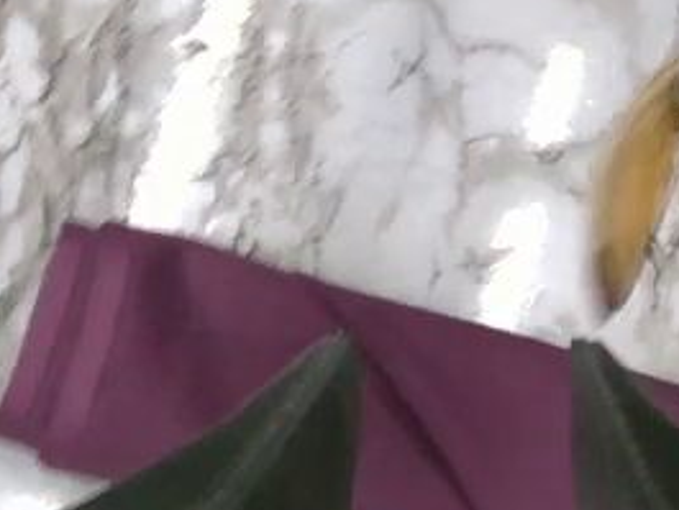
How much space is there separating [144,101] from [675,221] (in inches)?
8.96

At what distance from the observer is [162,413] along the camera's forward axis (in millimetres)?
350

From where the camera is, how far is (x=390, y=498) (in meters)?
0.367

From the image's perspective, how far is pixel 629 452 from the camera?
9.6cm

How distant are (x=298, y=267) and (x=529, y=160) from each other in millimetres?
109

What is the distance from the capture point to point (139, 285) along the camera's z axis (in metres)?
0.353

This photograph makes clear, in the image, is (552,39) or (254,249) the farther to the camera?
(552,39)

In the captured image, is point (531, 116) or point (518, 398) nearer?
point (518, 398)

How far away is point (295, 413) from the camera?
0.112 metres

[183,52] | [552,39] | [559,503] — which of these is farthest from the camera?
[552,39]

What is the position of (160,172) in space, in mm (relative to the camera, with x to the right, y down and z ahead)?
(-66, -31, 394)

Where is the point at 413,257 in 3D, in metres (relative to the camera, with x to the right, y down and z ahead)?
(0.031, 0.001, 0.404)

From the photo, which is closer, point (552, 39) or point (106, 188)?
point (106, 188)

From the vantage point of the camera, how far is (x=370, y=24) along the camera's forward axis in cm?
42.3

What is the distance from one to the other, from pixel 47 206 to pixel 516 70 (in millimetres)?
197

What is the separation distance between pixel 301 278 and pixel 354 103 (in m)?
0.081

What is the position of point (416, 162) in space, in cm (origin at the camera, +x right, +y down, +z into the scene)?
(3.2, -3.8, 41.3)

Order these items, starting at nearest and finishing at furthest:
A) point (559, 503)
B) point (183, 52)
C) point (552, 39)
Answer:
point (559, 503) < point (183, 52) < point (552, 39)

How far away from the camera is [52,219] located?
384 millimetres

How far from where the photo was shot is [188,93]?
0.403 metres

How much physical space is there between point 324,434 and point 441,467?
0.257 metres

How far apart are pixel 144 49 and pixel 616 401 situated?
1.069 feet

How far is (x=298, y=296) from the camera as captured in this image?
0.374 m
